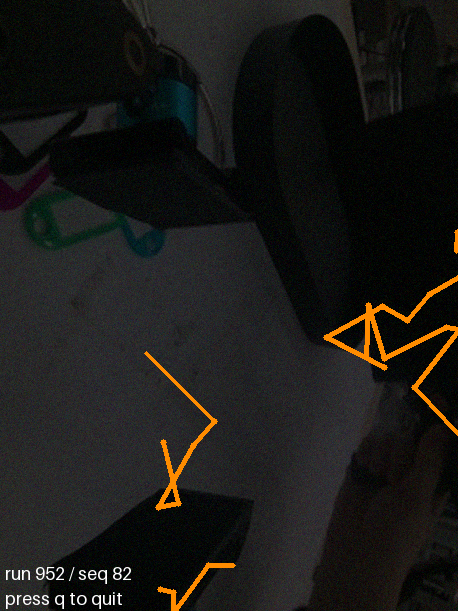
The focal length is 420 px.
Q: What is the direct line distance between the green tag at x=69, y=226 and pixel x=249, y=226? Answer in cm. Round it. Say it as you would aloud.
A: Fourteen centimetres.
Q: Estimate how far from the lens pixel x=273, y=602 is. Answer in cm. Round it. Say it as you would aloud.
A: Forty-one centimetres.
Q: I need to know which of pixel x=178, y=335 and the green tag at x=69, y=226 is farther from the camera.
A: Pixel x=178, y=335.
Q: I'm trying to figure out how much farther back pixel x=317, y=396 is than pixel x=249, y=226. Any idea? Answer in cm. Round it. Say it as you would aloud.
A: Fourteen centimetres.
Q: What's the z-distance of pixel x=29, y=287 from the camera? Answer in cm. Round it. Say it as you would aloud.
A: Seventeen centimetres.
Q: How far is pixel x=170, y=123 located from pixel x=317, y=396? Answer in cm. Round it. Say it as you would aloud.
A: Forty centimetres.
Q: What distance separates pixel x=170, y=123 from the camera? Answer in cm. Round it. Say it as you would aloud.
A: Seven centimetres.
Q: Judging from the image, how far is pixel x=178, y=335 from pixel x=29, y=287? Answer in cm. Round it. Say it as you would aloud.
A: Ten centimetres.
